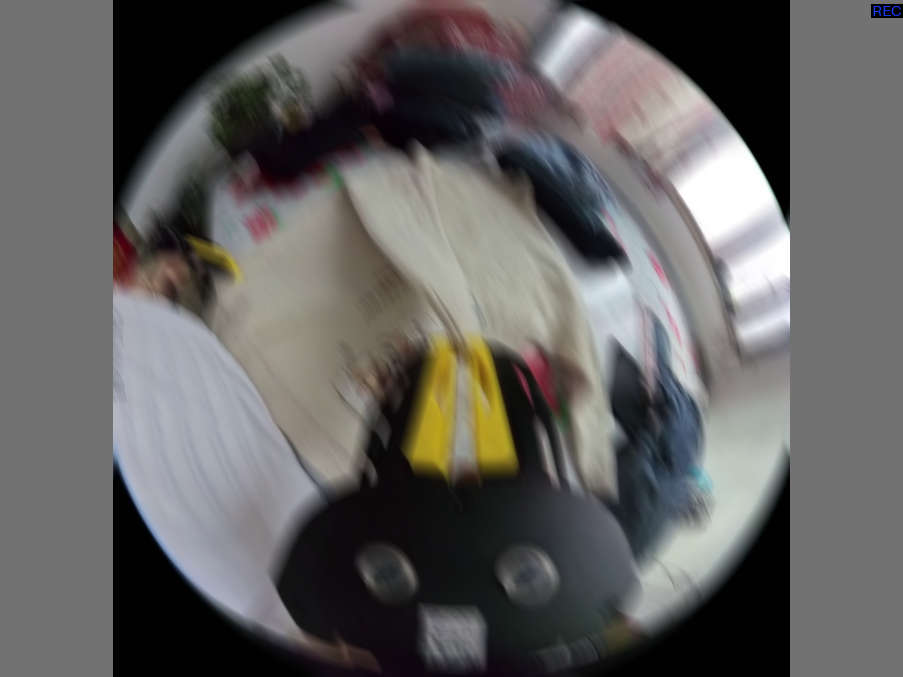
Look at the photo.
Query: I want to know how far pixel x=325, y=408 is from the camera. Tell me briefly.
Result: Approximately 9.0 inches.
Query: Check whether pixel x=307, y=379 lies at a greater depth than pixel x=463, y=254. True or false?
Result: false
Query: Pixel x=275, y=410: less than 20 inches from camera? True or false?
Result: true
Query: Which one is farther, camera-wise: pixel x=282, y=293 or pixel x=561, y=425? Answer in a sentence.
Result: My answer is pixel x=561, y=425.
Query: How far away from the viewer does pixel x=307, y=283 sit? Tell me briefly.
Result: 9.8 inches, roughly.
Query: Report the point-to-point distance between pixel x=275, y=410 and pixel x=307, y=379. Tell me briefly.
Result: ~2.8 inches
